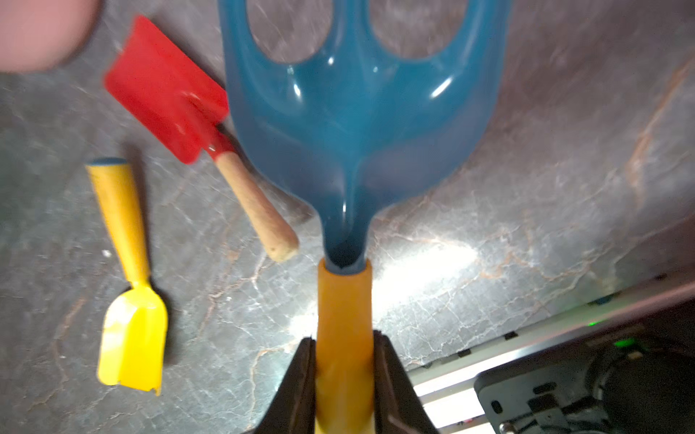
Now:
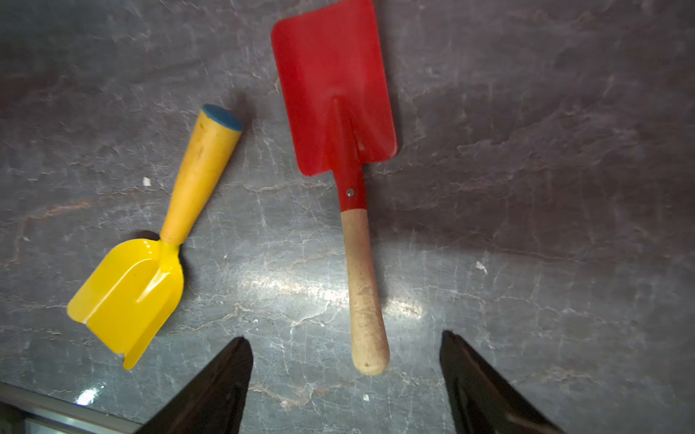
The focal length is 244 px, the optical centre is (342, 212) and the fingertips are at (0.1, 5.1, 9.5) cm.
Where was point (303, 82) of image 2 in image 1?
[146, 103]
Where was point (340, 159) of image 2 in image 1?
[198, 132]
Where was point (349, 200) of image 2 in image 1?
[216, 153]
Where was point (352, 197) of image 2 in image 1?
[216, 150]
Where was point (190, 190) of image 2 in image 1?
[120, 229]
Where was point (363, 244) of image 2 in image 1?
[237, 174]
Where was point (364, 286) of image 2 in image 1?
[250, 200]
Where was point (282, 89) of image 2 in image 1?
[135, 116]
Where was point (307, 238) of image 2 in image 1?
[221, 208]
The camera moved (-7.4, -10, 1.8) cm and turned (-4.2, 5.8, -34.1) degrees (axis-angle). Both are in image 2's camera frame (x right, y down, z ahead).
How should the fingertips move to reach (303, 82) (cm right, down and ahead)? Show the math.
Same point in image 1: (146, 103)
Lens distortion: small
Without the rotation = (146, 103) rotated by (4.2, -5.8, 34.1) degrees = (208, -41)
Disparity in y = -41 - 82 = -123 px
Pixels from centre = -41 - 212 = -253 px
Depth = (focal length × move down - pixels from centre × move ahead) / disparity = (244 × (-10) - (-253) × 1.8) / (-123) = (-2440 - (-455.4)) / (-123) = -1984.6 / (-123) = 16.1 cm
Right of the camera ≈ -2.6 cm
Down from the camera ≈ -8.0 cm
Offset = (right, down, depth) - fingertips = (-2.6, -8.0, 16.1) - (0.1, 5.1, 9.5) = (-2.7, -13.1, 6.6) cm
Would the fingertips close on that exact spot? no
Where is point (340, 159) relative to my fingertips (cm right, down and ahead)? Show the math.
Same point in image 1: (198, 132)
Lens distortion: small
Without the rotation = (198, 132) rotated by (4.2, -5.8, 34.1) degrees = (241, 25)
Disparity in y = 25 - 159 = -134 px
Pixels from centre = 25 - 212 = -187 px
Depth = (focal length × move down - pixels from centre × move ahead) / disparity = (244 × (-10) - (-187) × 1.8) / (-134) = (-2440 - (-336.6)) / (-134) = -2103.4 / (-134) = 15.7 cm
Right of the camera ≈ -0.2 cm
Down from the camera ≈ -3.2 cm
Offset = (right, down, depth) - fingertips = (-0.2, -3.2, 15.7) - (0.1, 5.1, 9.5) = (-0.3, -8.3, 6.2) cm
Would the fingertips close on that exact spot? no
